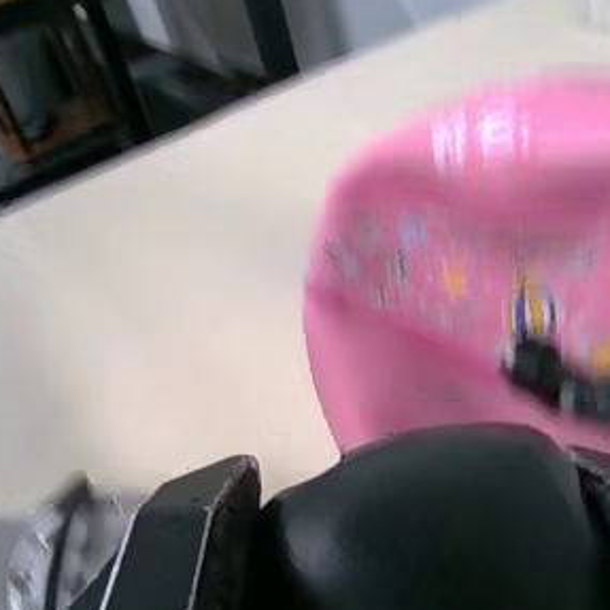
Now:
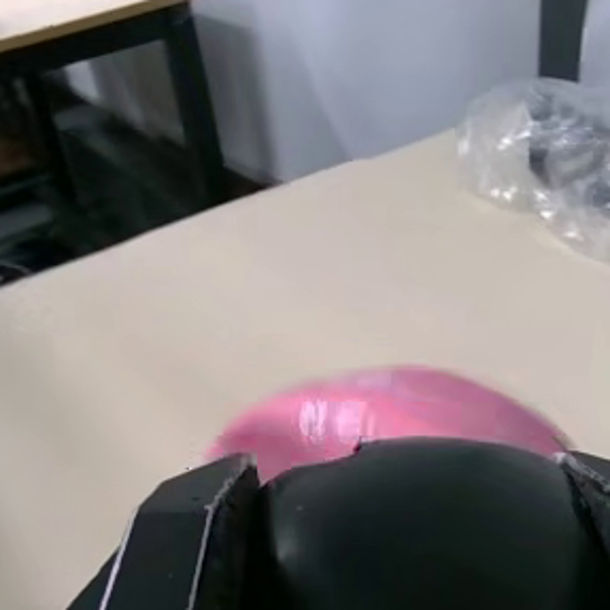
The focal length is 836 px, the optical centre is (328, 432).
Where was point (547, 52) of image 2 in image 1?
out of view
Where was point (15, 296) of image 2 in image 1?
[91, 183]
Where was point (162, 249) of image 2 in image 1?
[246, 127]
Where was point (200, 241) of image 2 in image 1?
[286, 114]
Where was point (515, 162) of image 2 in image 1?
out of view
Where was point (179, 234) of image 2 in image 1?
[262, 111]
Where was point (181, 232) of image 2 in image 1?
[264, 109]
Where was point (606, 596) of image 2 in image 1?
on the gripper
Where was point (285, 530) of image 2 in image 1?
on the gripper
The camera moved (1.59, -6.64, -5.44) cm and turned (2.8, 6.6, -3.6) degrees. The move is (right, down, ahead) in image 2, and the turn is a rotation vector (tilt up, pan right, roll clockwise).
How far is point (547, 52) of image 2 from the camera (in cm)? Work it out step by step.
In image 1: out of view, so can't triangulate
Depth by eye ~ 98.3 cm
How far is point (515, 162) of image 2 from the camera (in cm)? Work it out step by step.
In image 1: out of view, so can't triangulate
Depth by eye ~ 72.4 cm
